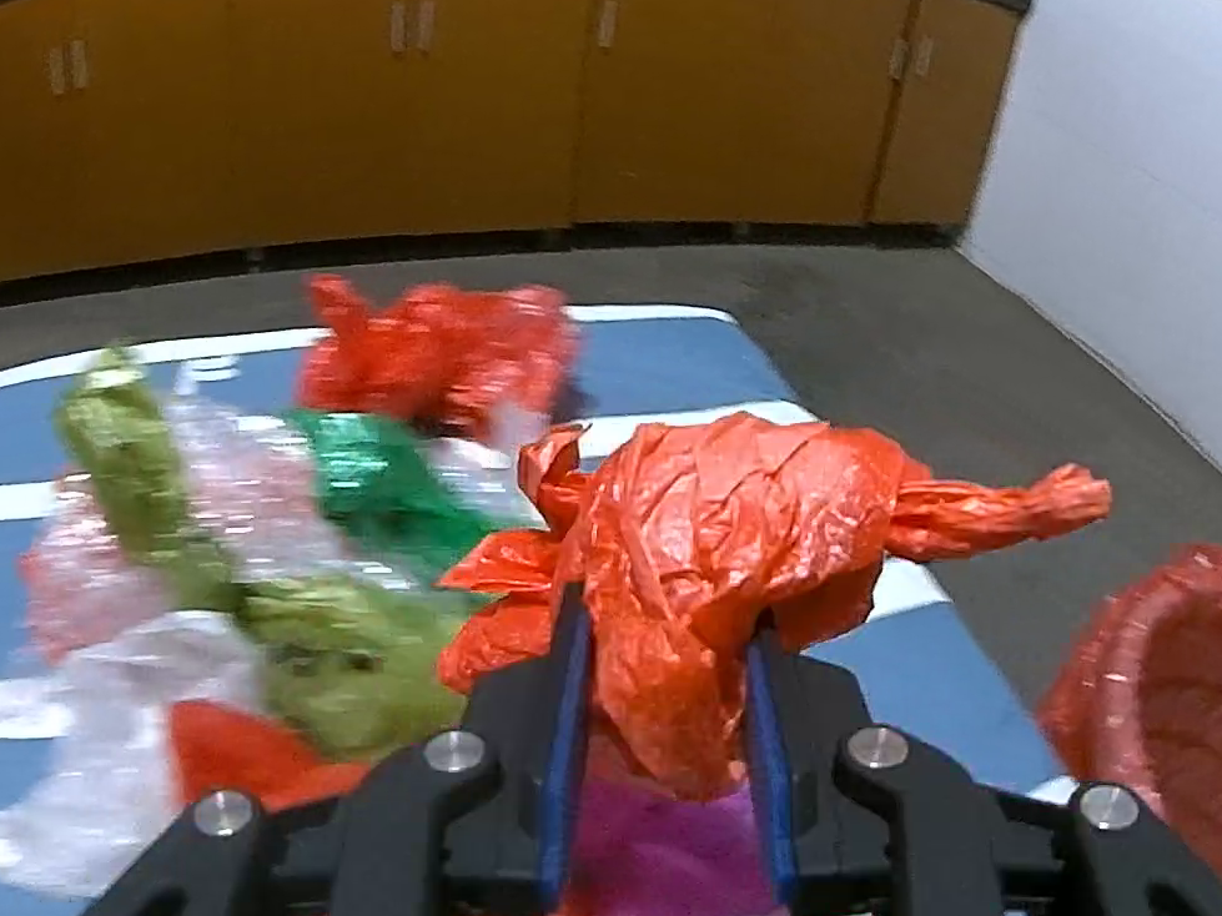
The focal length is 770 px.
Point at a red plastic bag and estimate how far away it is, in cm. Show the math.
Pixel: (444, 356)
Edges: (433, 427), (441, 285)
Span in pixels = sqrt((441 - 433)**2 + (427 - 285)**2) = 142 px
Actual span ~ 7.3 cm
Depth = focal length * actual span / span in pixels = 770 * 7.3 / 142 = 39.6 cm
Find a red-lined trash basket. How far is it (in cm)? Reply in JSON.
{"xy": [1201, 694], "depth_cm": 38.1}
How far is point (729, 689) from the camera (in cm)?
10.2
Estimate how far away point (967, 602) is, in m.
1.021
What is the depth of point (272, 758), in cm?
16.8
